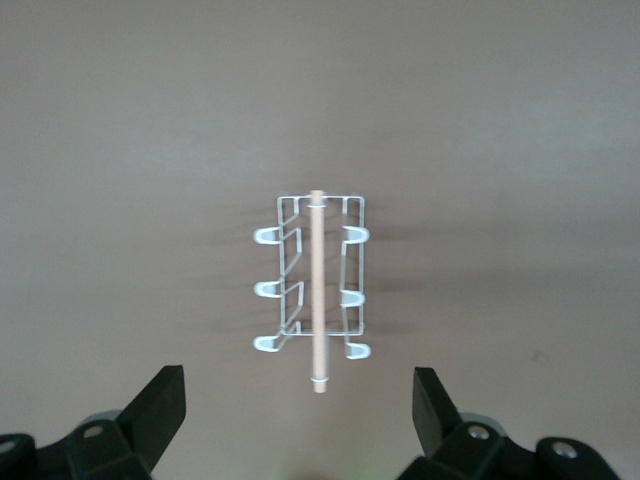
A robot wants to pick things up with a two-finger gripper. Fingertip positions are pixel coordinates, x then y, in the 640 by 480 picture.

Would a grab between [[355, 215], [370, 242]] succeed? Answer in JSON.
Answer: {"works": true}

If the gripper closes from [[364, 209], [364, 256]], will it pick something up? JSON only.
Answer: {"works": true}

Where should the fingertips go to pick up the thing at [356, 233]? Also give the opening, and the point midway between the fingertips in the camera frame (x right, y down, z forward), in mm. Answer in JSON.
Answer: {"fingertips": [[355, 213], [355, 252]], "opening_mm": 56, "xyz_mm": [45, -15, 544]}

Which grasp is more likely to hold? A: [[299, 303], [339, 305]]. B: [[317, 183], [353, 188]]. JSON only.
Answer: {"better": "A", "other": "off_balance"}

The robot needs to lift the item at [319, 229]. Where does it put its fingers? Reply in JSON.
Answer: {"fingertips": [[306, 291], [332, 291]]}

